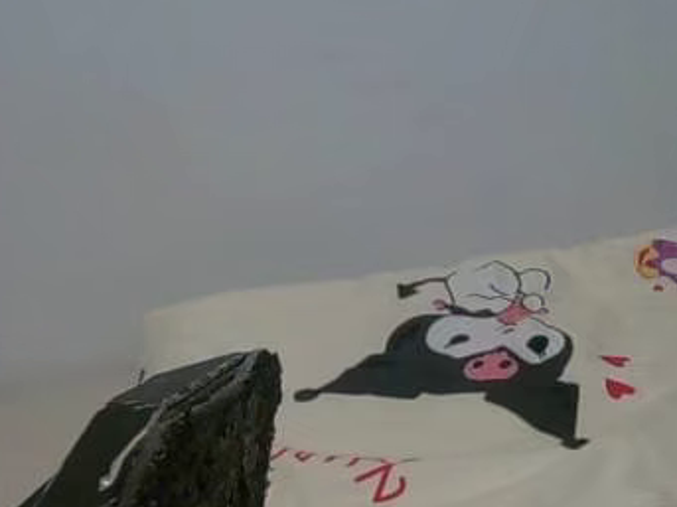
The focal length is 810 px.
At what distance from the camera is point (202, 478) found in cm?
8.2

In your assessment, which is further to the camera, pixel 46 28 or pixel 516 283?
pixel 46 28

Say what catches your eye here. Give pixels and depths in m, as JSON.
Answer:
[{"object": "pale wall", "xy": [306, 38], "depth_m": 0.844}]

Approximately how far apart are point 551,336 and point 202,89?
436mm

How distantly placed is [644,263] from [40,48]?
630 mm

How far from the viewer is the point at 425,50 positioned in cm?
84.6

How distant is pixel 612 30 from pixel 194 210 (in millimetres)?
479

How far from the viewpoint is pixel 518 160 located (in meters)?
0.87

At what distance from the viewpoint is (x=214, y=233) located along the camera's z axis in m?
0.85

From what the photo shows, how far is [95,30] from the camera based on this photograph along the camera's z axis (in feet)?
2.81

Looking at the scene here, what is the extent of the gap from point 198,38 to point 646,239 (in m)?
0.49

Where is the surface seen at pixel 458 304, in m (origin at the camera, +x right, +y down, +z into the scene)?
(0.105, 0.045, 0.702)

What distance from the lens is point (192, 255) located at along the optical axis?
33.63 inches

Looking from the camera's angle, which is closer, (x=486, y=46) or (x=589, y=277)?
(x=589, y=277)

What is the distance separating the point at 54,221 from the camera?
0.86 m

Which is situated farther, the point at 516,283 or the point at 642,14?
the point at 642,14

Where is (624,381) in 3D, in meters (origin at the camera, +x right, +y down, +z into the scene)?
(0.206, 0.093, 0.564)

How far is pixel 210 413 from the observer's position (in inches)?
3.36
